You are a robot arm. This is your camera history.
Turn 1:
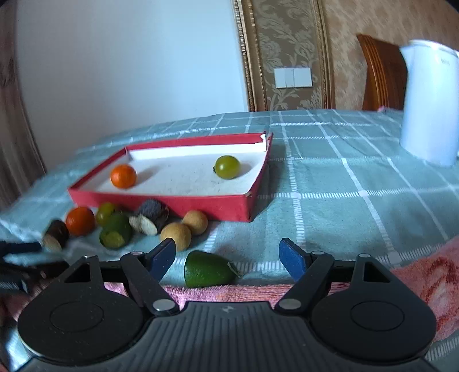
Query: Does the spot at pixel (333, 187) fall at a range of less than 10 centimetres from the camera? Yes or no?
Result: no
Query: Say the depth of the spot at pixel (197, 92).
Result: Depth: 88.4 centimetres.
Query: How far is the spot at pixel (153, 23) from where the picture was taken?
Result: Close to 69.2 centimetres.
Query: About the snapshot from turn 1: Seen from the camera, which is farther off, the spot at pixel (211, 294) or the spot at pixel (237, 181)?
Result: The more distant is the spot at pixel (237, 181).
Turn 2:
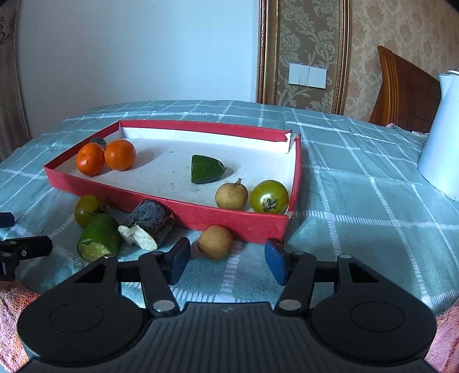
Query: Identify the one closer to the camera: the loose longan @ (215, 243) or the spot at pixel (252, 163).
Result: The loose longan @ (215, 243) sits closer.
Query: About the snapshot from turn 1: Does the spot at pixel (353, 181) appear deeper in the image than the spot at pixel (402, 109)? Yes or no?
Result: no
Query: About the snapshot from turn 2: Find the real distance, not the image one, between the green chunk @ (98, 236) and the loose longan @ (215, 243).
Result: About 8.7 centimetres, straight-line.
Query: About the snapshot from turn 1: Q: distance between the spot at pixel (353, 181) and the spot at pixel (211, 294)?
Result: About 23.2 centimetres, straight-line.
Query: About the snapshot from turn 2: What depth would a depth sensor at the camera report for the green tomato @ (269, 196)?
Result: About 17.7 centimetres.
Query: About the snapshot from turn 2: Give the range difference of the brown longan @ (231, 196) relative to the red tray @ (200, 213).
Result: 2.8 centimetres, approximately.
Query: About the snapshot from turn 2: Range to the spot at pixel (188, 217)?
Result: Looks like 16.8 centimetres.
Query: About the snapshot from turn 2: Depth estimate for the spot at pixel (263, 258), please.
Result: Estimated at 15.9 centimetres.
